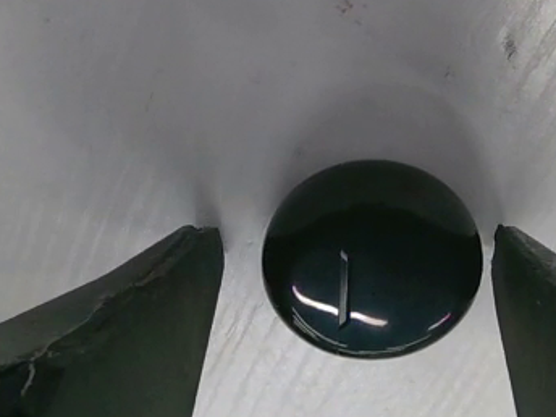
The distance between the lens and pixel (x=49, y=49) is 13.7 cm.
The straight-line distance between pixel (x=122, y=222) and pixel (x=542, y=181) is 10.0 cm.
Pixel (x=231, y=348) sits 17.7 cm from the camera.
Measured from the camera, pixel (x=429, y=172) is 14.2 cm away.
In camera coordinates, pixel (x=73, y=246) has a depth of 16.4 cm.
